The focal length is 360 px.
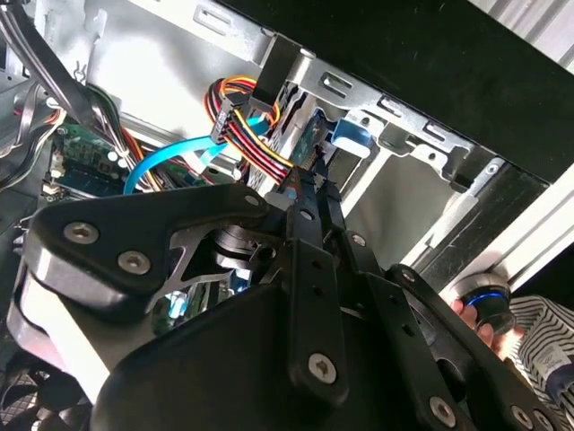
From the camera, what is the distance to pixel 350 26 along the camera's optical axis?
4.44 inches

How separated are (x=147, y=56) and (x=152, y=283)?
260 mm

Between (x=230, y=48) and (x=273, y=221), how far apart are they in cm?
6.0

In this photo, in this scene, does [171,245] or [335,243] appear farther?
[335,243]

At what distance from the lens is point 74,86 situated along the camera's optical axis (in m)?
0.173

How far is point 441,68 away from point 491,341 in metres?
0.387

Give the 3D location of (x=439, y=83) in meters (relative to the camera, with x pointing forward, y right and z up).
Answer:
(0.124, 0.054, 0.046)

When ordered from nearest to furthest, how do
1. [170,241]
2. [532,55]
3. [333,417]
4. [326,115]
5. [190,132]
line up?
[333,417], [170,241], [532,55], [326,115], [190,132]

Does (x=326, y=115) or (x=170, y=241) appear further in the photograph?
(x=326, y=115)

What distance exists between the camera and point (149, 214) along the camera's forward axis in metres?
0.084

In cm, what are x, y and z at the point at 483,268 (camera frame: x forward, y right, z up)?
(42.2, 23.7, -6.5)

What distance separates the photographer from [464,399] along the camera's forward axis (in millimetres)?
90

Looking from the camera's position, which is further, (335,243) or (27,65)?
(27,65)

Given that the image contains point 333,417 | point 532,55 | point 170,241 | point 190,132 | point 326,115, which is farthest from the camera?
point 190,132

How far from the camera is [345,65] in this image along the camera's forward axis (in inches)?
4.70

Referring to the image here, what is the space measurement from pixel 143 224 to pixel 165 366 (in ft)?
0.113

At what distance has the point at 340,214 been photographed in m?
0.138

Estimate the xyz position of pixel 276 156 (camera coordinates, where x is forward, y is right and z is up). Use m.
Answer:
(0.151, -0.004, 0.024)

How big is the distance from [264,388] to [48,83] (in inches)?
6.91

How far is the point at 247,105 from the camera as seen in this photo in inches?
5.98

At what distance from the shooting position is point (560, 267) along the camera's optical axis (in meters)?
0.687

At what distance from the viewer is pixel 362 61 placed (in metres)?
0.119

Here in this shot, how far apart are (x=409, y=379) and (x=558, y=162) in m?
0.125
